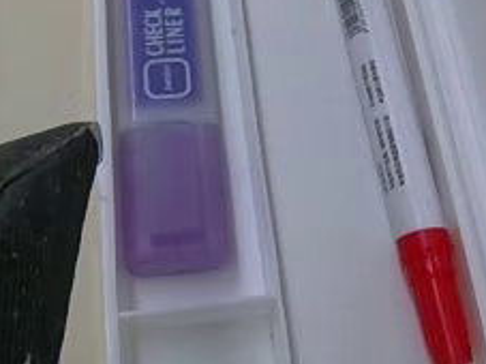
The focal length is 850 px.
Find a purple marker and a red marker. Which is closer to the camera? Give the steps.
Purple marker: pixel (172, 146), depth ≈ 20.6 cm
Red marker: pixel (371, 39), depth ≈ 24.8 cm
Comparison: 20.6 < 24.8
Closer to the camera: purple marker
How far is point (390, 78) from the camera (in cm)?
24.1
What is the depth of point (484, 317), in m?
0.208
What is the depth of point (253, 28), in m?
0.251
